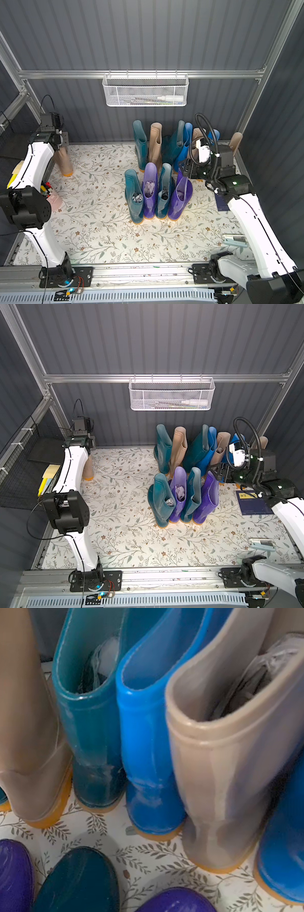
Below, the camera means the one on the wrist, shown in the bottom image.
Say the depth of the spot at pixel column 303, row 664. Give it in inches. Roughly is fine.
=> Along the camera's viewing axis, the spot at pixel column 303, row 664 is 7 inches out.
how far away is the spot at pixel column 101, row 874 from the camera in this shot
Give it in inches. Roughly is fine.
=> From the lens, the spot at pixel column 101, row 874 is about 14 inches away.
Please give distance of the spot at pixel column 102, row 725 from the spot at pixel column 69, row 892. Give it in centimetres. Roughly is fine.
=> As the crow flies, the spot at pixel column 102, row 725 to the spot at pixel column 69, row 892 is 17 centimetres.
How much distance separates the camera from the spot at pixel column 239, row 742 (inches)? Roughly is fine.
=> From the viewpoint of this photo, the spot at pixel column 239, row 742 is 7 inches away.
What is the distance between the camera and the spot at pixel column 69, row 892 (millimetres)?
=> From the viewpoint of this photo, the spot at pixel column 69, row 892 is 335 millimetres away.
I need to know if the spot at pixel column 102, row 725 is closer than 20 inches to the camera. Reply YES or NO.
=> YES
